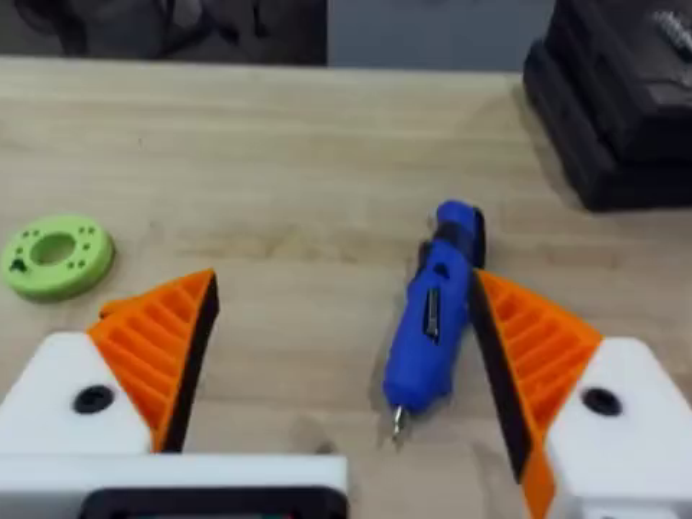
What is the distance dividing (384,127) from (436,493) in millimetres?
392

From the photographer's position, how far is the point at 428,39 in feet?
4.937

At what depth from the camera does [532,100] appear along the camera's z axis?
62.4 centimetres

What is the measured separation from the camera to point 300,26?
2.369 metres

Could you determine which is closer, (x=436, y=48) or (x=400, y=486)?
(x=400, y=486)

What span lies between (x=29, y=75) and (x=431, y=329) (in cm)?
60.7

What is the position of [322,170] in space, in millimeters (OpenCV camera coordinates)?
(-25, -94, 553)

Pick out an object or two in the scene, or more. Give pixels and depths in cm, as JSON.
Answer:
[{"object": "blue screwdriver", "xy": [436, 325], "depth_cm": 38.9}]

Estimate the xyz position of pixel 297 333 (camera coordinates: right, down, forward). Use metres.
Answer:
(-0.040, 0.061, 0.433)

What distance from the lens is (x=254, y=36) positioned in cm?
230.6

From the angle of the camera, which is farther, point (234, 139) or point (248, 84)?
point (248, 84)

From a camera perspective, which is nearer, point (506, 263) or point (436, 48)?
point (506, 263)

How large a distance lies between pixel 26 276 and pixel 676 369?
1.752ft

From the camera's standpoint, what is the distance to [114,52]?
1418 mm

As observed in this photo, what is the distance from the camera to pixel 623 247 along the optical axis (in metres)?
0.493

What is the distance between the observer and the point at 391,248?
1.606ft

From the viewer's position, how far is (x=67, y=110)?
61.4 cm

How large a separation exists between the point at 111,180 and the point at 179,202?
82 millimetres
